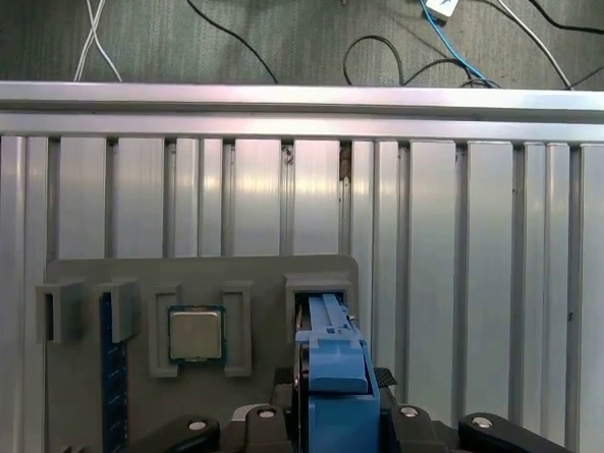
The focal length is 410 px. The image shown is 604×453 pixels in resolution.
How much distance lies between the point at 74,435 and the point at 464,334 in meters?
0.272

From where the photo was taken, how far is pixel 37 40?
44.03 inches

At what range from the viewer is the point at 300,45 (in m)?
1.119

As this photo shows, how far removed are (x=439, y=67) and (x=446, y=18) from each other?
0.444ft

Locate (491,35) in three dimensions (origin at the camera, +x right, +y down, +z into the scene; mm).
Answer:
(533, -539, 1128)

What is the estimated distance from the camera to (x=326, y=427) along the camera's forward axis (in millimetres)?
116

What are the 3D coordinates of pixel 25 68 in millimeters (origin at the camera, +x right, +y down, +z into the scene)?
(-767, -439, 1118)

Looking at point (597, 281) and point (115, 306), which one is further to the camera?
point (597, 281)

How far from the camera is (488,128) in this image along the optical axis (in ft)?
0.908

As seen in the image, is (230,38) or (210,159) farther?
(230,38)

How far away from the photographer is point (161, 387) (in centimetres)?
26.4

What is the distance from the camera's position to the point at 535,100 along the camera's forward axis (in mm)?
275

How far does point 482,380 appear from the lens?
0.275 meters

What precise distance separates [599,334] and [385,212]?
0.567ft

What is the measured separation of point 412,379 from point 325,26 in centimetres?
107.1

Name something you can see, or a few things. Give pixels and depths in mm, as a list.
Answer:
- small square chip (196, 334): 253 mm
- slatted metal table (490, 268): 277 mm
- blue strip (108, 380): 245 mm

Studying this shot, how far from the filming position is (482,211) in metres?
0.278

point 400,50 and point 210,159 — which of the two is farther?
point 400,50
